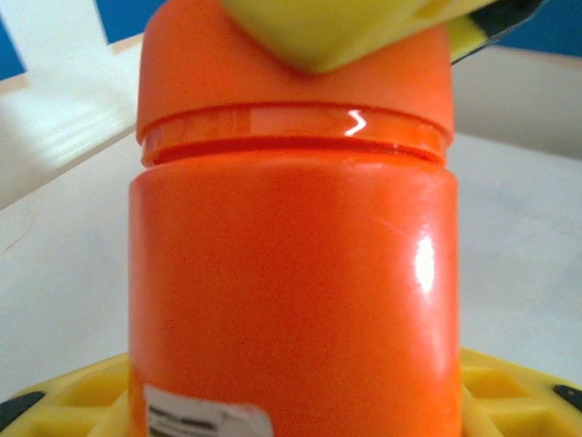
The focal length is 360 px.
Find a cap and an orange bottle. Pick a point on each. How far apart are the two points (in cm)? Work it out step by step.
Cap: at (203, 66), depth ≈ 5.3 cm
Orange bottle: at (294, 208), depth ≈ 4.8 cm
Difference in the image plane ≈ 2.5 cm
Depth difference = 5.3 − 4.8 = 0.5 cm
Distance = √(difference in the image plane² + depth difference²) = √(2.5² + 0.5²) = 2.5 cm
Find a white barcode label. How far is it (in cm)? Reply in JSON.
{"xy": [175, 416], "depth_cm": 5.2}
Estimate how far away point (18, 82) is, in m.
0.429
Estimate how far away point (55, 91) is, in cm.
47.3
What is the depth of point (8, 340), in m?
0.305
